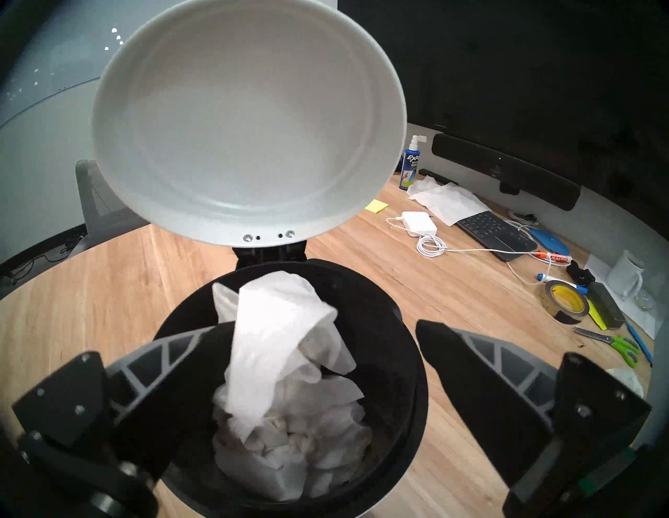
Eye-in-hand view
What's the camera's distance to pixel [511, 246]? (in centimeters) Roughly 61.9 centimeters
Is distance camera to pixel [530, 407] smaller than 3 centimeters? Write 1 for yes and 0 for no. 0
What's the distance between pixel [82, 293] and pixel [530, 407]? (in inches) Roughly 28.8 inches
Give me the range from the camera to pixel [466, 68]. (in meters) Roughly 0.638 meters
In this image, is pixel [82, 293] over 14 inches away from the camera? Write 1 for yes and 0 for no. 1
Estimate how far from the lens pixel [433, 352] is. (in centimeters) Roughly 9.7 centimeters
